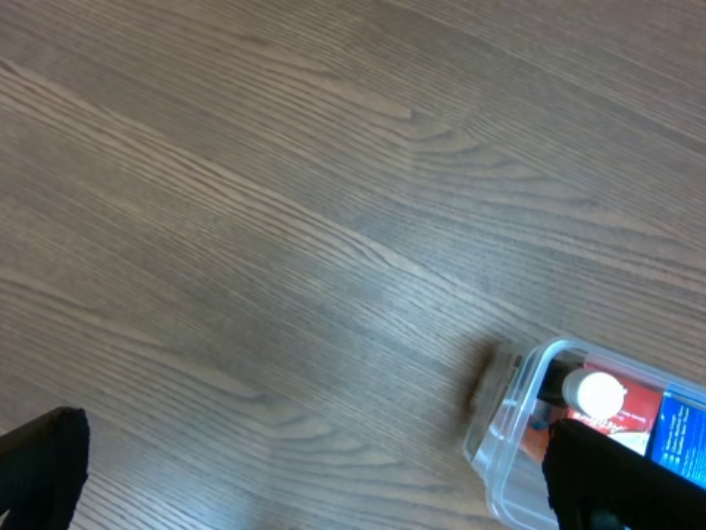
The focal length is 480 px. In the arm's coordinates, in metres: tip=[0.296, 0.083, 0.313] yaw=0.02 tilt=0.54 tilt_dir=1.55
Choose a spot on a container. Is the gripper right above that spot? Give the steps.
Container: at (508, 468)
Where the gripper would land: (303, 336)
Gap right in the picture ≈ 0.137 m
Gap up in the picture ≈ -0.081 m
Picture right, in the arm's axes = (cos(yaw), sin(yaw)) = (cos(0.02), sin(0.02)) = (1.000, 0.020)
Picture up, in the arm's axes = (-sin(yaw), cos(yaw)) = (-0.020, 1.000)
Move = gap right * picture right + gap up * picture up = 0.137 * (1.000, 0.020) + (-0.081) * (-0.020, 1.000) = (0.139, -0.078) m
Goal = tip + move = (0.296, 0.083) + (0.139, -0.078) = (0.435, 0.005) m
Length of the move = sqrt(0.139^2 + (-0.078)^2) = 0.159 m
Lined up (within 0.02 m)? 0.159 >= 0.02, so no
